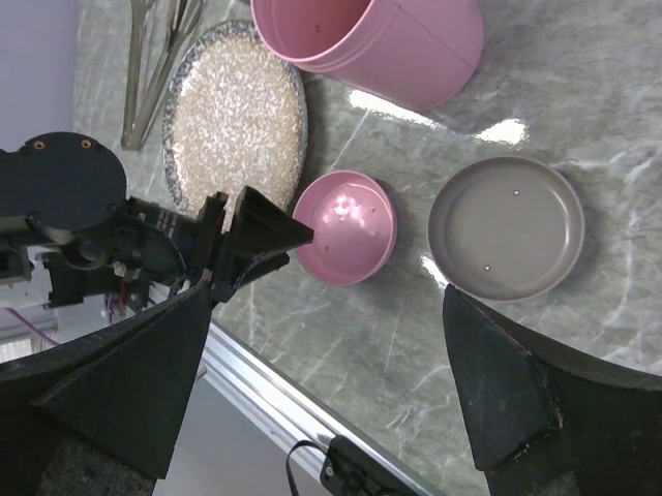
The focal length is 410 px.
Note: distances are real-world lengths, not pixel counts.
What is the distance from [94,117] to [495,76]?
2.373 ft

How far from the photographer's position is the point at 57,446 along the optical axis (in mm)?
70

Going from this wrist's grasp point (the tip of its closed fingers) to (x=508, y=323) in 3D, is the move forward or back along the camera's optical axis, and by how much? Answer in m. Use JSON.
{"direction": "back", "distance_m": 0.044}

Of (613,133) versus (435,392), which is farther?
(435,392)

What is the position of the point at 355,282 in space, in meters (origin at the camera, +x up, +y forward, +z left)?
(-0.035, 0.391, -0.016)

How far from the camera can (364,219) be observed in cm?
40.7

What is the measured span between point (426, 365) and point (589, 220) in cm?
18.8

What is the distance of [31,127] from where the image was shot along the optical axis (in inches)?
30.97

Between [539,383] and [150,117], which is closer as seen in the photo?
[539,383]

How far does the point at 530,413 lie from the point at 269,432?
19.94 inches

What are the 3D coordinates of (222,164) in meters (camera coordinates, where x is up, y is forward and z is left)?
(0.105, 0.525, 0.149)

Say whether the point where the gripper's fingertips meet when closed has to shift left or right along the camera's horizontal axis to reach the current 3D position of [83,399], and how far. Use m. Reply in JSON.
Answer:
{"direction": "left", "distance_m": 0.044}

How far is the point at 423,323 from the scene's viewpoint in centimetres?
38.4

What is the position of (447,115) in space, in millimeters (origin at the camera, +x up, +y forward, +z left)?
(114, 354, -95)

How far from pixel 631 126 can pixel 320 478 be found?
46.2 centimetres

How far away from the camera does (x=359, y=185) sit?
40.6 cm

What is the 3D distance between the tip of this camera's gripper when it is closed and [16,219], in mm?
182

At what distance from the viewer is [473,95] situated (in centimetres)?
33.9

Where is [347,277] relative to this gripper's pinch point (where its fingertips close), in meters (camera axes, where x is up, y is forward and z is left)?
(-0.013, 0.258, -0.014)

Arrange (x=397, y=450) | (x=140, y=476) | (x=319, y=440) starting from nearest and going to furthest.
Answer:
(x=140, y=476) → (x=397, y=450) → (x=319, y=440)

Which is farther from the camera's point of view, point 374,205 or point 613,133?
point 374,205

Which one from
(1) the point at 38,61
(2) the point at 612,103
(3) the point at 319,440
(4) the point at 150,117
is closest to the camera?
(2) the point at 612,103

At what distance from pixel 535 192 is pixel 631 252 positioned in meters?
0.08

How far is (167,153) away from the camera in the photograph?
0.58 metres

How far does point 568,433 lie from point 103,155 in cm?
25.3

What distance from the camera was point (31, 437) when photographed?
65 mm

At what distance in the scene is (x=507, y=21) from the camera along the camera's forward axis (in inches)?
12.54
